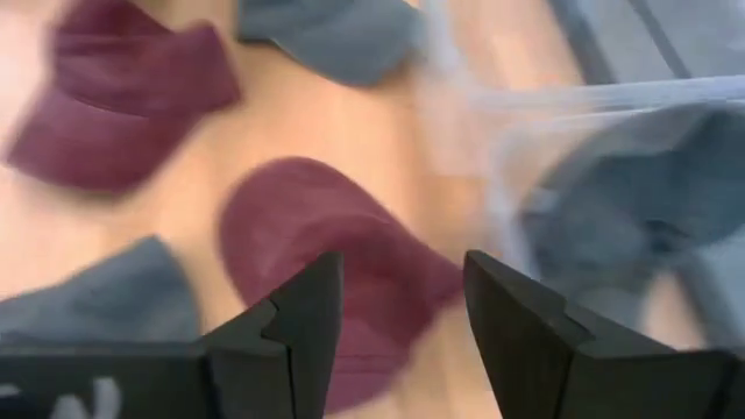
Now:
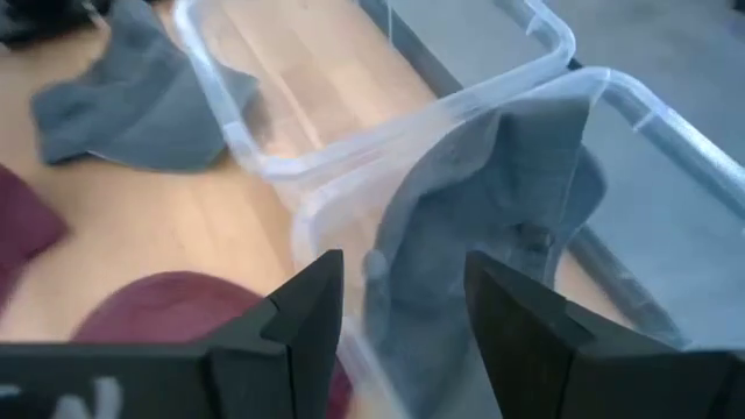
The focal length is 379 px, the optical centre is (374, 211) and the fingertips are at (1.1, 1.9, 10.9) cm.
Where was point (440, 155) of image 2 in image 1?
[628, 129]
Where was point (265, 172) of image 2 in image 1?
[468, 97]
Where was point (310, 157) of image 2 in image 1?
[507, 95]
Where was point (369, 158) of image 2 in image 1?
[556, 113]
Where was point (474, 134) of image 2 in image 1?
[670, 121]
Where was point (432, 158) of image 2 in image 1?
[620, 130]
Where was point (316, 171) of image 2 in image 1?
[506, 110]
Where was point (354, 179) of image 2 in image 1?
[540, 126]
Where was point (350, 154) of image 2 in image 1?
[542, 104]
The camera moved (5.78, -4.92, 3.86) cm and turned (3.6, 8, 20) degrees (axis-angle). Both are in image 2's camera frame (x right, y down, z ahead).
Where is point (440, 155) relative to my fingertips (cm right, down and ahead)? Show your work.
Same point in image 1: (628, 129)
Lens distortion: small
With the camera's turn undone = (628, 129) rotated by (-3.6, -8, -20) degrees = (521, 92)
Parallax in x = 521 − 440 = 81 px
Pixels from centre = 521 − 374 = 147 px
Depth = (focal length × move right − pixels from centre × move ahead) ÷ parallax = (379 × 5.78 − 147 × 3.86) ÷ 81 = (2190.62 − 567.42) ÷ 81 = 1623.2 ÷ 81 = 20.0 cm
Right of the camera = (x − centre x) × depth ÷ focal length = (440 − 374) × 20.0 ÷ 379 = 3.5 cm
Down from the camera = (y − centre y) × depth ÷ focal length = (155 − 211) × 20.0 ÷ 379 = -3.0 cm
From the fingertips = (right, down, depth) − fingertips = (3.5, -3.0, 20.0) − (1.1, 1.9, 10.9) = (2.4, -4.9, 9.1) cm
Between the fingers? no
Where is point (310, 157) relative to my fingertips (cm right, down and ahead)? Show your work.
Same point in image 1: (507, 95)
Lens distortion: small
With the camera's turn undone = (507, 95) rotated by (-3.6, -8, -20) degrees = (408, 96)
Parallax in x = 408 − 310 = 98 px
Pixels from centre = 408 − 374 = 34 px
Depth = (focal length × move right − pixels from centre × move ahead) ÷ parallax = (379 × 5.78 − 34 × 3.86) ÷ 98 = (2190.62 − 131.24) ÷ 98 = 2059.38 ÷ 98 = 21.0 cm
Right of the camera = (x − centre x) × depth ÷ focal length = (310 − 374) × 21.0 ÷ 379 = -3.5 cm
Down from the camera = (y − centre y) × depth ÷ focal length = (157 − 211) × 21.0 ÷ 379 = -3.0 cm
From the fingertips = (right, down, depth) − fingertips = (-3.5, -3.0, 21.0) − (1.1, 1.9, 10.9) = (-4.6, -4.9, 10.1) cm
Between the fingers? no
